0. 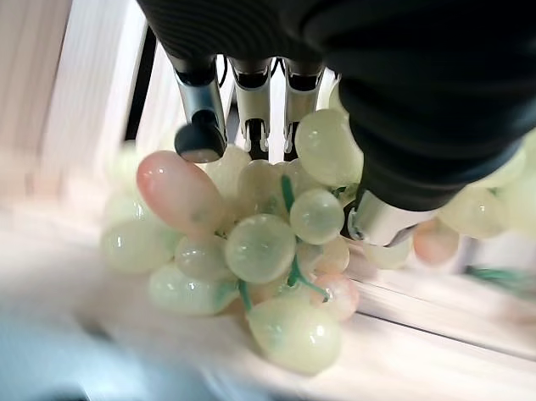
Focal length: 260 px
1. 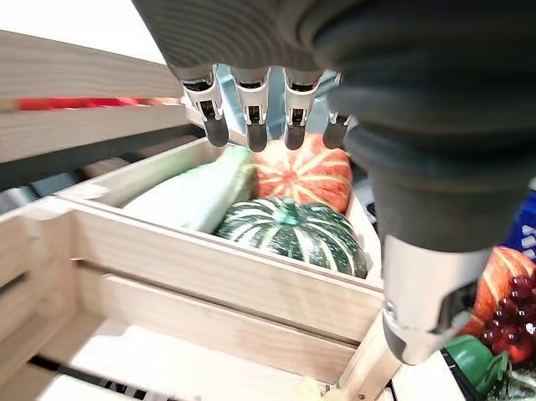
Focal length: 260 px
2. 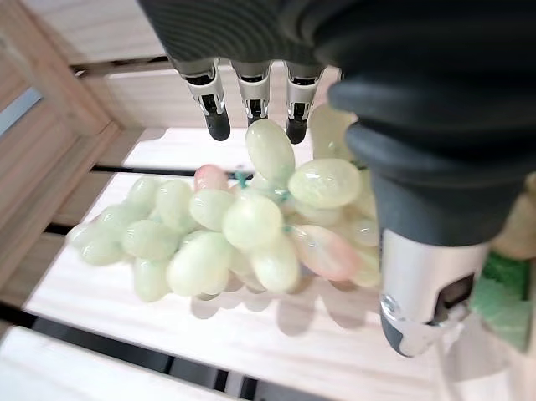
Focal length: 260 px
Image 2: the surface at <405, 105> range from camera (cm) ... 4.5
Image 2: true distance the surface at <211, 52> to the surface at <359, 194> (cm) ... 8.1
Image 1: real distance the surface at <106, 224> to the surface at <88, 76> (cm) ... 18.7
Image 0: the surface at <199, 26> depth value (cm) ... 6.7
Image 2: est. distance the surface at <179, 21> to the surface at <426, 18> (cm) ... 5.9
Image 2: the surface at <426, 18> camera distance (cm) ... 3.7
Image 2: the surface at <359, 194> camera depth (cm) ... 11.9
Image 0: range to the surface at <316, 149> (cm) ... 11.5
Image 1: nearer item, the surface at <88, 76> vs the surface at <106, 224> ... surface at <106, 224>
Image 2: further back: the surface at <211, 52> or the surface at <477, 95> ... surface at <211, 52>
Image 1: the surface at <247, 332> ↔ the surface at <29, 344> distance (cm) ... 19.7
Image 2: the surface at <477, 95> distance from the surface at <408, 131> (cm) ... 1.1
